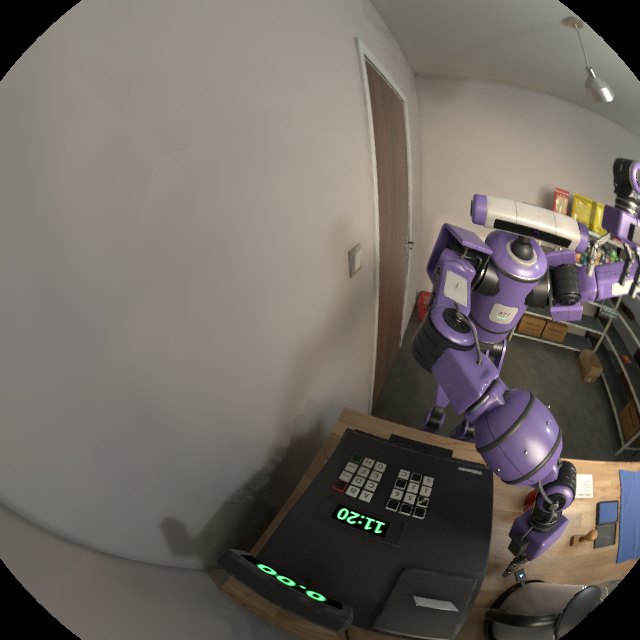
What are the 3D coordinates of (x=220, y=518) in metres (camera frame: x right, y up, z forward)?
(-0.217, -0.434, 0.367)

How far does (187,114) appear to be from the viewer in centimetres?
18.0

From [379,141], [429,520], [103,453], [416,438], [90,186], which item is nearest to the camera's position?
[90,186]

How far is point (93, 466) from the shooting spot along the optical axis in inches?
6.03

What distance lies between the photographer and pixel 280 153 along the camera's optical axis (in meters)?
0.338

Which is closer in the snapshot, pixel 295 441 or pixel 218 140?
pixel 218 140

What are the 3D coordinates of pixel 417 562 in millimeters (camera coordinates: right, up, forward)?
(137, -340, 193)

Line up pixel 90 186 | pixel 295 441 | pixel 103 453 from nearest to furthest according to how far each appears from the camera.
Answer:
1. pixel 90 186
2. pixel 103 453
3. pixel 295 441

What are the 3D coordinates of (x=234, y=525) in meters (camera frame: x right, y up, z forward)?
(-0.211, -0.506, 0.413)

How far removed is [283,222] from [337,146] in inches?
11.64

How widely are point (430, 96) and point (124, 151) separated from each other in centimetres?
257.0

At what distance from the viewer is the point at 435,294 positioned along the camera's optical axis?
42.9 centimetres

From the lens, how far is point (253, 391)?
0.417 meters

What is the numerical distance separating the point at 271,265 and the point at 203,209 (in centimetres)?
16.2

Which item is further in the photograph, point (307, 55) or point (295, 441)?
point (295, 441)

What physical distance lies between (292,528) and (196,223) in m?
0.444

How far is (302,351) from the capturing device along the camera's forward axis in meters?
0.551

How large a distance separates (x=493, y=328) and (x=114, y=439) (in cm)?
99.4

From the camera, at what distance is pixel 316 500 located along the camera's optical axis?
31.2 centimetres

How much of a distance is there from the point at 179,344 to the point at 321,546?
34.6 cm

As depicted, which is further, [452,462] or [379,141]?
[379,141]

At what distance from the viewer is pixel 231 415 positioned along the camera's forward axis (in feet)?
1.224

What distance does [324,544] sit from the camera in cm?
24.0
